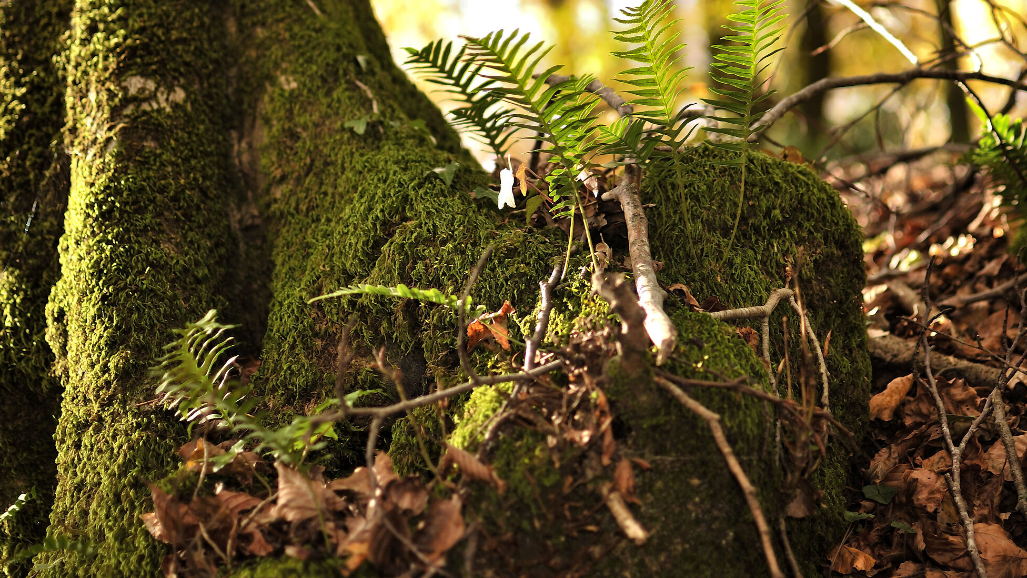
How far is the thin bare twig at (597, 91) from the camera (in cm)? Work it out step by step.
Edge pixels: (549, 75), (632, 112)
Actual size ≈ 9.3 cm
Size in the image = √((632 - 549)² + (112 - 75)²) = 91 px
Focal length ≈ 1830 px
Distance from the camera = focal length · actual size / size in the image = 1830 · 9.3 / 91 = 187.0 cm
